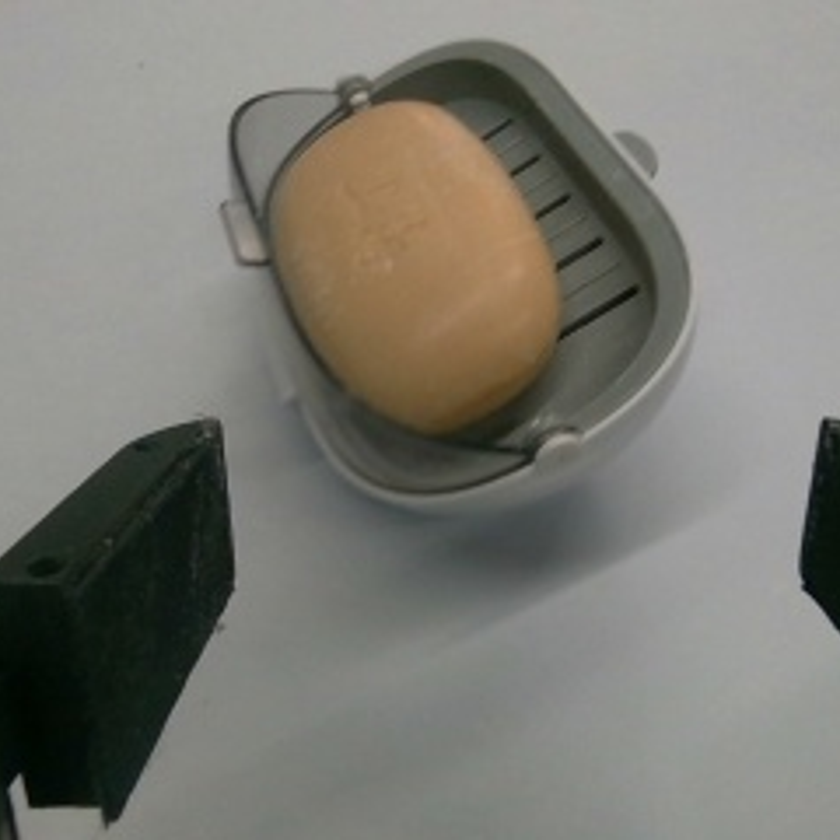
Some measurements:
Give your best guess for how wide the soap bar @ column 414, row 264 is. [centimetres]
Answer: Maybe 5.5 centimetres.
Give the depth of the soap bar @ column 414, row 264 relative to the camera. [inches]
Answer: Approximately 6.2 inches.
